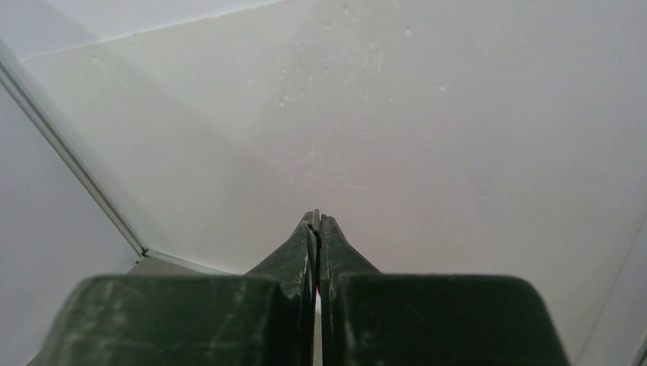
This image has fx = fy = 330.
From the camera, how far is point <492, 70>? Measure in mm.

~312 mm

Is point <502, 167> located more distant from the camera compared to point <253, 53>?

no

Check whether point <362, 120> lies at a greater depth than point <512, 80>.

yes

